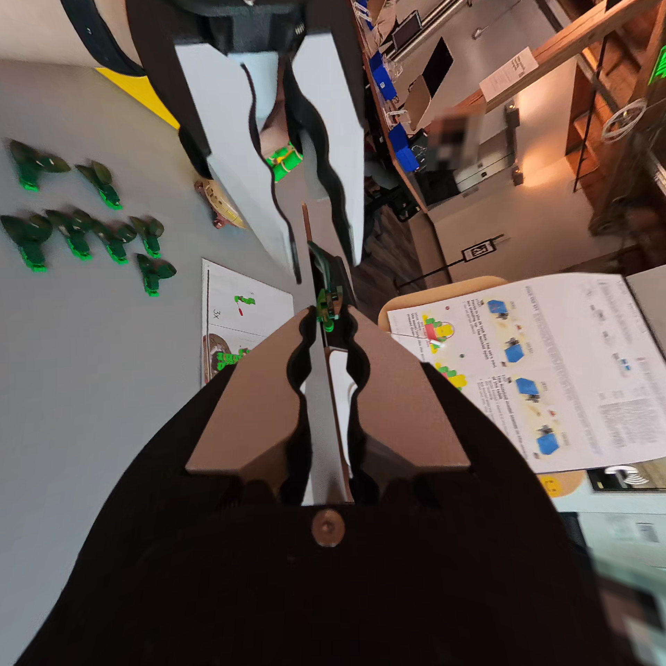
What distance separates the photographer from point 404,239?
4577 mm

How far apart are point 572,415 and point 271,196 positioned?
1.595 ft

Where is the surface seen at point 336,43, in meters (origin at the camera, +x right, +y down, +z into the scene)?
(0.002, -0.134, 0.129)

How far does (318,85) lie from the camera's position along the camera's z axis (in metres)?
0.128

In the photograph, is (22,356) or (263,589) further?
(22,356)

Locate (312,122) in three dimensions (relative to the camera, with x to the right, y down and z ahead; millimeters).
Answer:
(-10, -102, 136)

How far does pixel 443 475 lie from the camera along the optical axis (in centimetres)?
6.2

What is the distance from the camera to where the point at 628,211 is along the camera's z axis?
480.2 centimetres

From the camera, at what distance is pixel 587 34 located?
2369mm

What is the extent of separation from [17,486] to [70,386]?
7.5 cm

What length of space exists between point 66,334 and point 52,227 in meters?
0.102

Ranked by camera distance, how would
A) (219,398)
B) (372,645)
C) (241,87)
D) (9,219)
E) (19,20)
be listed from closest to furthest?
(372,645), (219,398), (241,87), (19,20), (9,219)

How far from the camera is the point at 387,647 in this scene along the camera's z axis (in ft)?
0.125

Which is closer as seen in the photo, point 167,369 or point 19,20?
point 19,20

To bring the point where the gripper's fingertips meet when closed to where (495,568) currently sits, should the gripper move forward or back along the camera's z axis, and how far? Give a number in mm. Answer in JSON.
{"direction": "back", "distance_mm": 108}

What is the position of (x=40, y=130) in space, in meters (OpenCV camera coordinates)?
(-0.294, -0.204, 0.281)

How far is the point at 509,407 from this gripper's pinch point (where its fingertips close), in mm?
395

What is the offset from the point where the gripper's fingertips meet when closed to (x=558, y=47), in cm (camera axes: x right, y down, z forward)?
(199.5, -250.7, 231.2)

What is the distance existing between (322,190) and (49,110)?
1.146 ft

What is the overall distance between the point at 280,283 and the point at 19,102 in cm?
34.8

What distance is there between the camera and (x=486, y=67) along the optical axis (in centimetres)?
486.2

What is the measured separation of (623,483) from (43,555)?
478.6 centimetres

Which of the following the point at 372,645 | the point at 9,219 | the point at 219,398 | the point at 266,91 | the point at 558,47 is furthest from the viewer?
the point at 558,47

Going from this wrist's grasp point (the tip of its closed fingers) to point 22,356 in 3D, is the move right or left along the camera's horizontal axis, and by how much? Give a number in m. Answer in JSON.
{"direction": "left", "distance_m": 0.245}

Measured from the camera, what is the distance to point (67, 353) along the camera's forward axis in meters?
0.244

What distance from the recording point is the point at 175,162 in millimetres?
405
